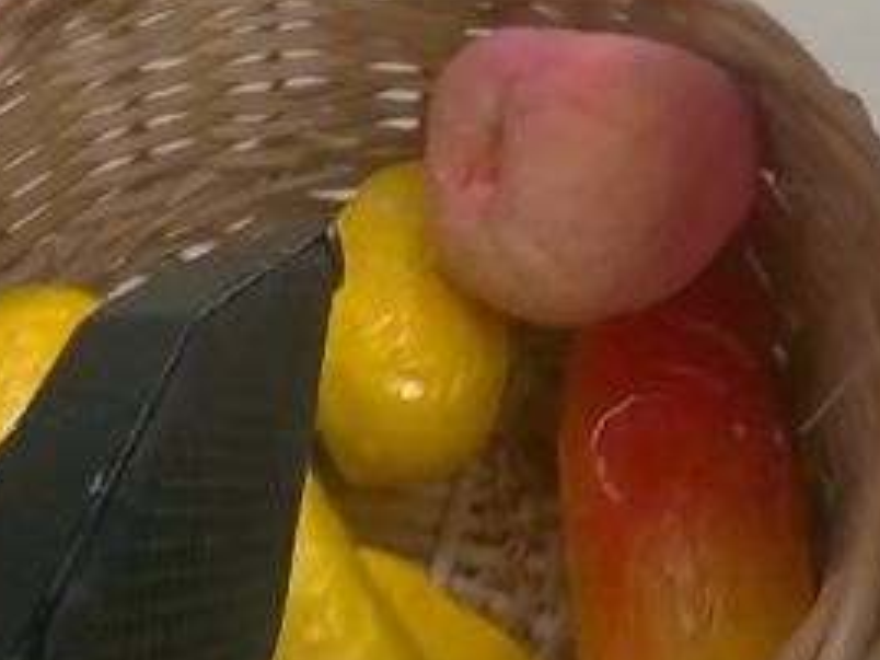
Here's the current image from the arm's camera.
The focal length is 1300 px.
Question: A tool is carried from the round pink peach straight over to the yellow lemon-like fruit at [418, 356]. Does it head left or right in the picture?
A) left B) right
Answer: A) left

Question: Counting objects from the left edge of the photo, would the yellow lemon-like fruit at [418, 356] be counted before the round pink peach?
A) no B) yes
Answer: B) yes

